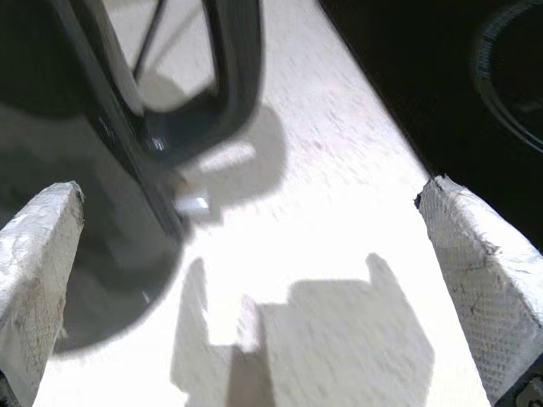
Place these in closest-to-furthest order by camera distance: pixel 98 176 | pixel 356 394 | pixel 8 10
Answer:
1. pixel 8 10
2. pixel 98 176
3. pixel 356 394

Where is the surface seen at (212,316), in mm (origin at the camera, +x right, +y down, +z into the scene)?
(-36, 67, 267)

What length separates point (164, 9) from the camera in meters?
0.422

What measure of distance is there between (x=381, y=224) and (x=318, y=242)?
42 millimetres

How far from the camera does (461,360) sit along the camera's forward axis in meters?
0.256

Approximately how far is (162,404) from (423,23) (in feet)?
1.171

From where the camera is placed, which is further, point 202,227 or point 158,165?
point 202,227

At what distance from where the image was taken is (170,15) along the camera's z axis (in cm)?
42.1

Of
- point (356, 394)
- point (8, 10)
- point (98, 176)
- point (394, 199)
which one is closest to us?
point (8, 10)

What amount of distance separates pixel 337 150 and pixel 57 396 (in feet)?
0.788

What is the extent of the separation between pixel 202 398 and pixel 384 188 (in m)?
0.177

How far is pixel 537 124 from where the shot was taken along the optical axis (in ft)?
1.122

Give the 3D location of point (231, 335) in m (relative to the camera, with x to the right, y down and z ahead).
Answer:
(-0.023, 0.076, 0.261)

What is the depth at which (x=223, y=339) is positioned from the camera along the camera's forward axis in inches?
10.22

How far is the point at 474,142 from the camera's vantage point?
0.334 metres

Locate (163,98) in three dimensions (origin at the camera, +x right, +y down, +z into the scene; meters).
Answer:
(-0.088, -0.085, 0.366)

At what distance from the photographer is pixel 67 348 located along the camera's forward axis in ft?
0.826

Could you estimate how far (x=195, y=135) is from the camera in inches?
7.63

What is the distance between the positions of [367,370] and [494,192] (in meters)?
0.144

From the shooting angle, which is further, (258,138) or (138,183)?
(258,138)

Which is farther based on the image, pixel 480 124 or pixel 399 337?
pixel 480 124

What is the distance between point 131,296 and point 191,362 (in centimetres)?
5.0

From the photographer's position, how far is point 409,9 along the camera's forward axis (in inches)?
16.31
